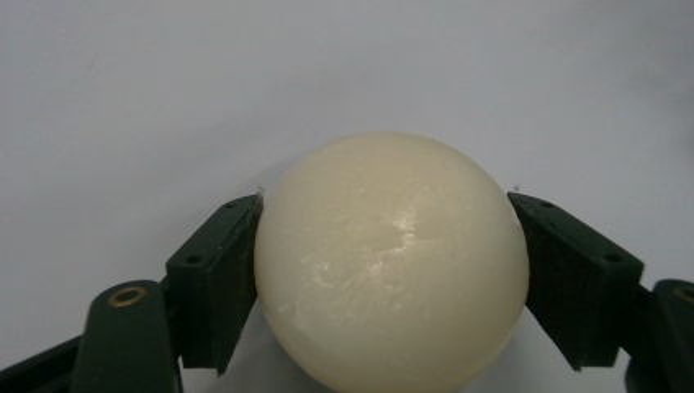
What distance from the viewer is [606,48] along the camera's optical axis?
0.164 meters

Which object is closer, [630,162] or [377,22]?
[630,162]

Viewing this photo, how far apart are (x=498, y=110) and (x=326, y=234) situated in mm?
104

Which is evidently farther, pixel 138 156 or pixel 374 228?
pixel 138 156

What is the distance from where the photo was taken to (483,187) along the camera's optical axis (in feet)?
0.272

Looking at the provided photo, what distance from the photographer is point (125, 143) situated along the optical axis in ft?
0.422

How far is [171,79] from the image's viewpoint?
0.471 feet

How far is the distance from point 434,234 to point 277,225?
1.36 inches

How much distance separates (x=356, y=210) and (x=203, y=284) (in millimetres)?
33

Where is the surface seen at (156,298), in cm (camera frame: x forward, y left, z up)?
(6.3, 3.4, -1.8)

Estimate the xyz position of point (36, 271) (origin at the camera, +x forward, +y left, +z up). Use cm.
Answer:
(10.6, 9.4, -2.2)

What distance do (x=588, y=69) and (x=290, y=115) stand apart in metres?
0.133

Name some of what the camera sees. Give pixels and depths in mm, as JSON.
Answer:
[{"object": "smooth cream-white ball", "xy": [392, 262], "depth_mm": 72}]

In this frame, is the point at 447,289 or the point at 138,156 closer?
the point at 447,289

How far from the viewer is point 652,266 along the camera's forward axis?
116 millimetres

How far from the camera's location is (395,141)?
0.289 ft

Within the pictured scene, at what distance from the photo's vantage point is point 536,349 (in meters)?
0.103

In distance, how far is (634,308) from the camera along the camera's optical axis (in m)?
0.065
